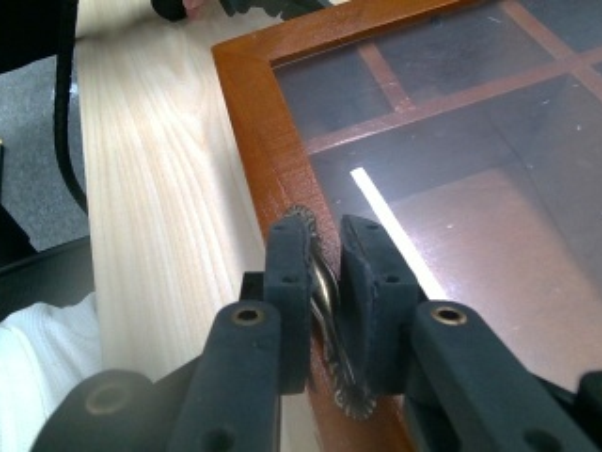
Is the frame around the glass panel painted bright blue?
No, the frame is a reddish-brown colour.
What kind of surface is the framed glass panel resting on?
It is resting on a light-coloured wooden tabletop.
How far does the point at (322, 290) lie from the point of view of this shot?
9.8cm
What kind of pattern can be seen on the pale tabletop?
Light wood grain
